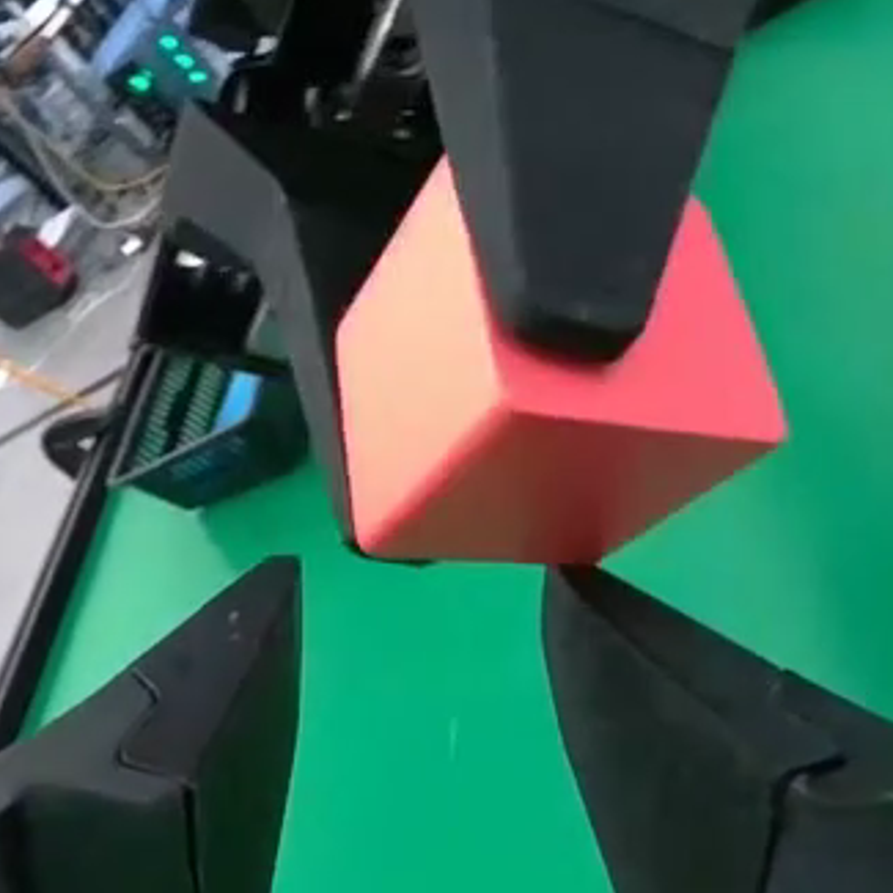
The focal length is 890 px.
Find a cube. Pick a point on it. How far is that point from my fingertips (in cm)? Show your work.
Where the fingertips would meet: pixel (428, 608), depth ≈ 11.0 cm
Cube: pixel (559, 402), depth ≈ 6.9 cm
Ahead = object depth - fingertip depth = 6.9 - 11.0 = -4.1 cm
Right of the fingertips ≈ 0.6 cm
Down from the fingertips ≈ -2.3 cm
Straight-line distance = √(ahead² + right² + down²) = √((-4.1)² + 0.6² + (-2.3)²) = 4.7 cm
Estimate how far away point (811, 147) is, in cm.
39.3
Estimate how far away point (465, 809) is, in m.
0.303
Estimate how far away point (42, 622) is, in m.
0.557
